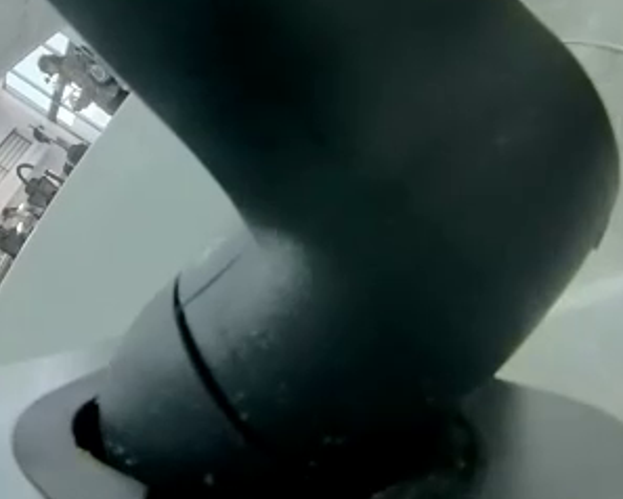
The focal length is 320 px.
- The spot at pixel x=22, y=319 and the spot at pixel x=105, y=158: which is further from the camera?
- I'd go with the spot at pixel x=105, y=158.
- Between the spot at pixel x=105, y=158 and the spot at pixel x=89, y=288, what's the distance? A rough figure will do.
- Roughly 426mm.
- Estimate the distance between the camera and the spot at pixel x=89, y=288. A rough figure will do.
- Approximately 753mm.
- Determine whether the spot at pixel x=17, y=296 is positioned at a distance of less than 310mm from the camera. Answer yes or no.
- No
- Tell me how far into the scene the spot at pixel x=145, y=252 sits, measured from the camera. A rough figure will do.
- I'd say 903mm.
